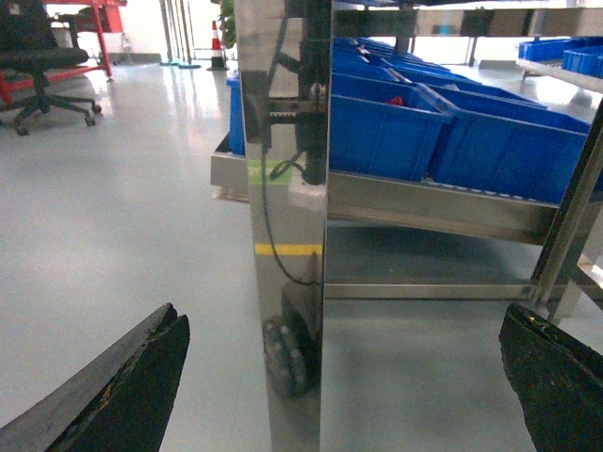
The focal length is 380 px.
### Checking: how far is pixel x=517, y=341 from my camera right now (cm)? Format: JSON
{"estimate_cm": 9.2}

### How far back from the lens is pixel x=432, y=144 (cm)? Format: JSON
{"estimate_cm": 83.7}

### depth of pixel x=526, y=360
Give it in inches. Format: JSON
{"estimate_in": 3.5}

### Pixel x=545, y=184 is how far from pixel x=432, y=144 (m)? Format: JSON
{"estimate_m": 0.305}

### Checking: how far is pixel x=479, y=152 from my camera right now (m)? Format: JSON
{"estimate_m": 0.851}

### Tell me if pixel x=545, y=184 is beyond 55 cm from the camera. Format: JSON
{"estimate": true}

